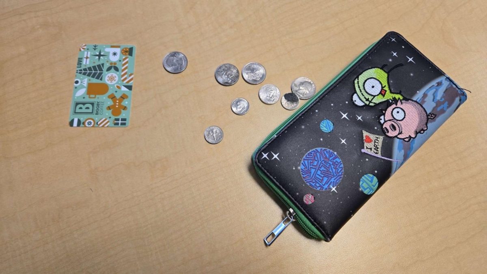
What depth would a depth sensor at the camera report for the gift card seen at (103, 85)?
16.4 inches
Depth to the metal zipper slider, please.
15.2 inches
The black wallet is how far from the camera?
15.1 inches
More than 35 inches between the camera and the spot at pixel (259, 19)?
no
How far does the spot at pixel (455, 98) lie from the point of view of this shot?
15.8 inches
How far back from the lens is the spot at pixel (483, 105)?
17.4 inches
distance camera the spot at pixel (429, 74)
15.7 inches
